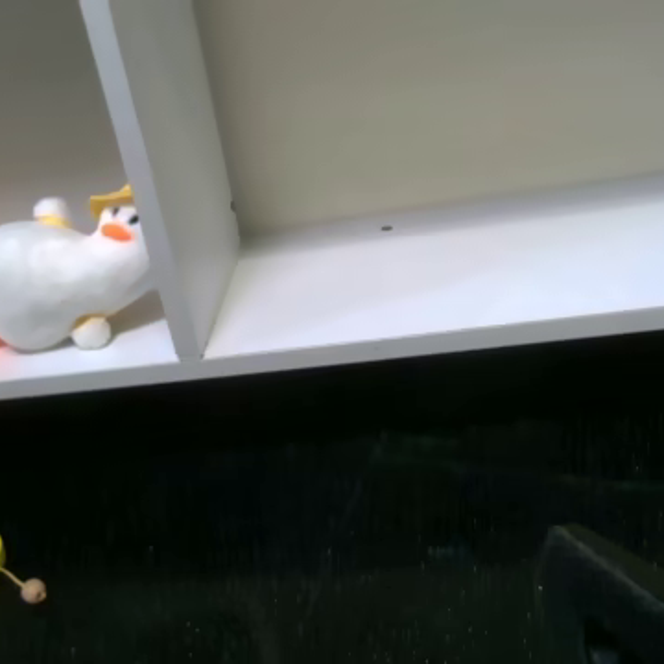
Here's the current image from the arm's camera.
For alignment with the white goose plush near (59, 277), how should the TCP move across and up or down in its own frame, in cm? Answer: 11.9 to the left, then 5.6 down
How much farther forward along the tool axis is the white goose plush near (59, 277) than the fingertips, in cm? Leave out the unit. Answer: 23.7
